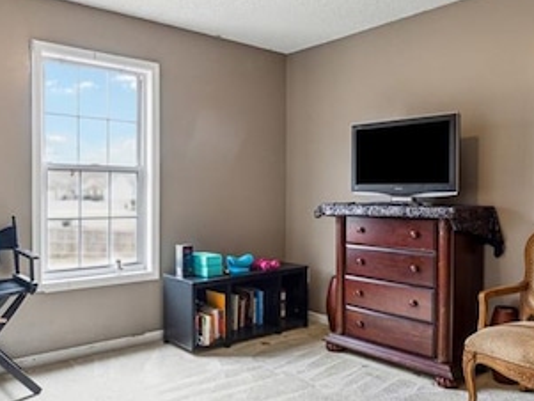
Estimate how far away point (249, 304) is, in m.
4.23
